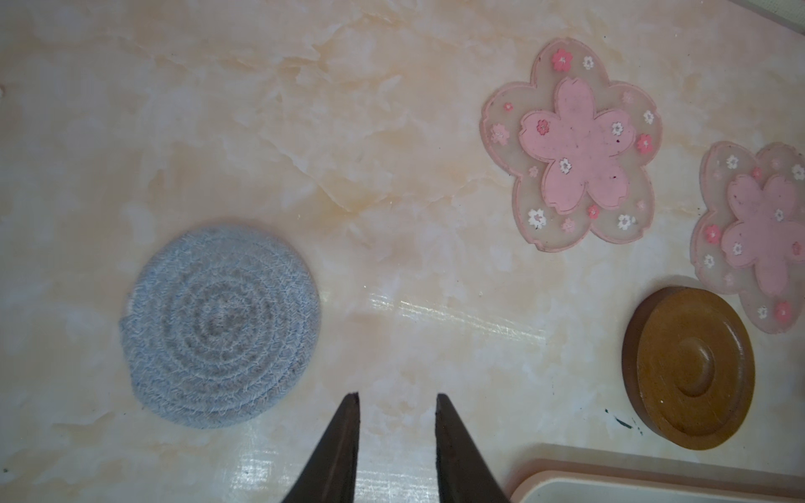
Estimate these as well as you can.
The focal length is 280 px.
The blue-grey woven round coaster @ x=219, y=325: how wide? 10.2 cm.
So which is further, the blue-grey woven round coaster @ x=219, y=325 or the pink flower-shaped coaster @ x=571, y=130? The pink flower-shaped coaster.
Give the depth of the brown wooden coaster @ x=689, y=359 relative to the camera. 20.7 cm.
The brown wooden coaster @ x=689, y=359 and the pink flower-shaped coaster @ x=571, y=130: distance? 18.1 cm.
